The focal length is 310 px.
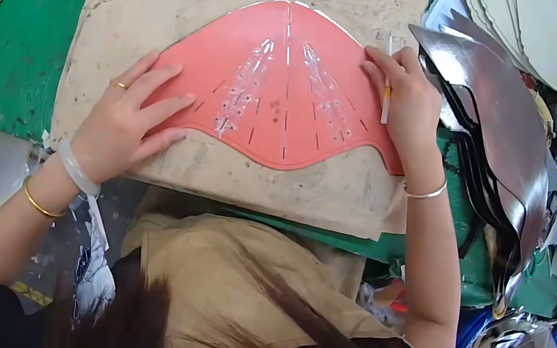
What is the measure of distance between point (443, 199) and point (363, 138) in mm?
116

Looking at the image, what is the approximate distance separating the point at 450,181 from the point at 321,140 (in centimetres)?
22.8

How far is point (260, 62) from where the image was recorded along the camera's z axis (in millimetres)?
315

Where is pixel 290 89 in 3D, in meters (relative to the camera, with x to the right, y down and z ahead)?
(0.015, -0.089, 0.323)

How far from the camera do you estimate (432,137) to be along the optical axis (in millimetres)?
311

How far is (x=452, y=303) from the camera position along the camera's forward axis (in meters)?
0.302

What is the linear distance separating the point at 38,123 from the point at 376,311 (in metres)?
0.672

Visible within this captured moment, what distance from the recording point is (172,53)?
295 millimetres

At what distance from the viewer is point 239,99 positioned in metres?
0.313

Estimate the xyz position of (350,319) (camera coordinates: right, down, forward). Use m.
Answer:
(0.055, 0.099, 0.196)

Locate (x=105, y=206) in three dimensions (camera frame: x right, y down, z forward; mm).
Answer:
(-575, 109, 925)

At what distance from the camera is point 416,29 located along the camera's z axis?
35.0 centimetres

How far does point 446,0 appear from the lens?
14.37 inches

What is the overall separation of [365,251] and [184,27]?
13.34 inches

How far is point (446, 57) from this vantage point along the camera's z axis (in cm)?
35.3

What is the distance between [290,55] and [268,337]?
27.3 centimetres

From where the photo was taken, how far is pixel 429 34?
350 millimetres
